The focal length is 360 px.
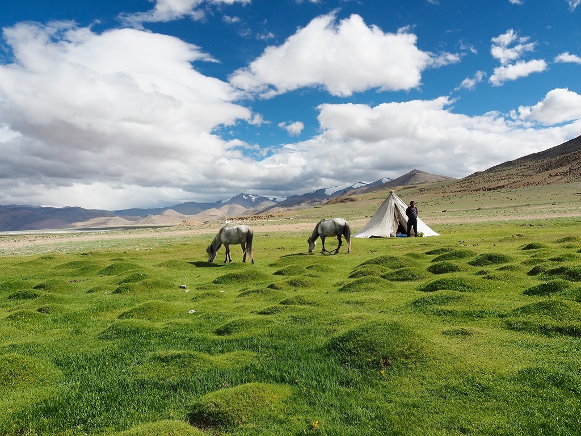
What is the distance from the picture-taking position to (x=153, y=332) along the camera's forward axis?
1088cm

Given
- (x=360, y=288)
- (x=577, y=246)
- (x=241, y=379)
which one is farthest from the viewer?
(x=577, y=246)

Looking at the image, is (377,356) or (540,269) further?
(540,269)

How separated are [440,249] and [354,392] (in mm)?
18893

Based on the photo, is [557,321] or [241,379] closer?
[241,379]

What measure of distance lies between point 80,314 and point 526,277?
17.7 m

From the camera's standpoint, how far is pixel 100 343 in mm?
10339

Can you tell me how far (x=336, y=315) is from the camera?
1117 centimetres

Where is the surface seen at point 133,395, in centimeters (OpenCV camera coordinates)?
(-306, 346, 710)

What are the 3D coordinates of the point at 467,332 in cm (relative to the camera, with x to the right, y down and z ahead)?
(439, 285, 901)

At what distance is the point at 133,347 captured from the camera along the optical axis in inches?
384

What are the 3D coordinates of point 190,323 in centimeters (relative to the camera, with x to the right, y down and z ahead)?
(-320, 339, 1167)

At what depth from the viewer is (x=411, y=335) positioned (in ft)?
26.8

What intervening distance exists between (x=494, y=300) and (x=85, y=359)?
12.2 m

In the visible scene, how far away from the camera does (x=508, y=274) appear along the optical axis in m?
15.0

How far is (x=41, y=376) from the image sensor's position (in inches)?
323

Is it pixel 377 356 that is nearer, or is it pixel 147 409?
pixel 147 409

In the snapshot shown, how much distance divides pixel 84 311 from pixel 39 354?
4.97 m

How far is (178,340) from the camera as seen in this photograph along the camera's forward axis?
33.3 feet

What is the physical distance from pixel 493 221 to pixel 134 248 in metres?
48.8

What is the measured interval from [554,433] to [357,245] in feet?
87.2

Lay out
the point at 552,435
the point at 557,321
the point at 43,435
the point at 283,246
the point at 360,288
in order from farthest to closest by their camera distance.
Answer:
the point at 283,246
the point at 360,288
the point at 557,321
the point at 43,435
the point at 552,435

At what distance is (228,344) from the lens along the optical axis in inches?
378
